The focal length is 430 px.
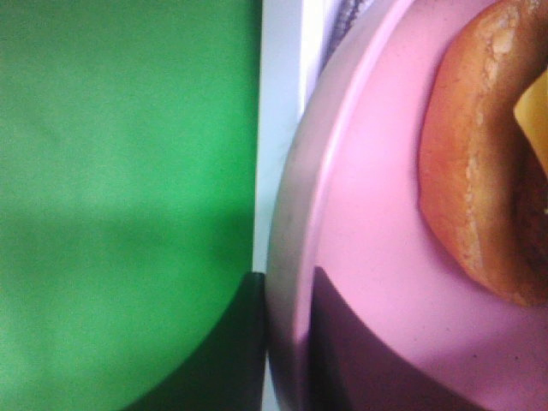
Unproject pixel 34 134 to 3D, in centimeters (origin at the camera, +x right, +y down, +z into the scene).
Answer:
(-7.5, -1.8, 13.5)

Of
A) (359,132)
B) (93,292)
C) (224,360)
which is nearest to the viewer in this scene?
(224,360)

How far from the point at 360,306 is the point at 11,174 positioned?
114 mm

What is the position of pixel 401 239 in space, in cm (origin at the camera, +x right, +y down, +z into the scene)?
(4.0, 1.5, 13.6)

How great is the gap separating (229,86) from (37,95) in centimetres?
6.5

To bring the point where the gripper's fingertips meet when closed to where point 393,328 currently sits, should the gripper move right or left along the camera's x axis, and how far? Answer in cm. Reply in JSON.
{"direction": "right", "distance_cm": 3.8}

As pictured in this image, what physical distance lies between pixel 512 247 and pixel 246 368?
97 millimetres

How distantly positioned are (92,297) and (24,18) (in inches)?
3.60

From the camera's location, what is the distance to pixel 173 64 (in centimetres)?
15.2

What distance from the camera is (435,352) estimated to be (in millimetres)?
146

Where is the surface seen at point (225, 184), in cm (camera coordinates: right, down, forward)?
(-1.9, -0.2, 16.7)

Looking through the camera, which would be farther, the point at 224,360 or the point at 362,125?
the point at 362,125

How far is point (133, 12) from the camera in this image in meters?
0.14

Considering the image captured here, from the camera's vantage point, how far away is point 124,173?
0.15 m

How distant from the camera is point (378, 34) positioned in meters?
0.08

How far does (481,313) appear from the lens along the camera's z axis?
0.514 feet

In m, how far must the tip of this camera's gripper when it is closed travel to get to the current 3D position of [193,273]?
0.06

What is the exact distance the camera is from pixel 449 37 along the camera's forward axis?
0.13m

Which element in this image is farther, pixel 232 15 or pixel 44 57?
pixel 232 15

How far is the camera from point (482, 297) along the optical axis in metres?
0.16

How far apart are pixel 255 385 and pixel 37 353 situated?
11.0 cm

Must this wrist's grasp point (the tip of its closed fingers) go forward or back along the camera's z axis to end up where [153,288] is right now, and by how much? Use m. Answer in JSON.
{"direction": "forward", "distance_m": 0.038}

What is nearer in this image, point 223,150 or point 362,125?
point 362,125

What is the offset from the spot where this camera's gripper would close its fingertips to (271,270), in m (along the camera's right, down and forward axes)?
(-0.001, -0.014, -0.028)

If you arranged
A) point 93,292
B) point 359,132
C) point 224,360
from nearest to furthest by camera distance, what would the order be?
point 224,360 < point 359,132 < point 93,292

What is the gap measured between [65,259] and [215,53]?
0.09 m

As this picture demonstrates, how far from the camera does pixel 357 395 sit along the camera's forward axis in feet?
0.21
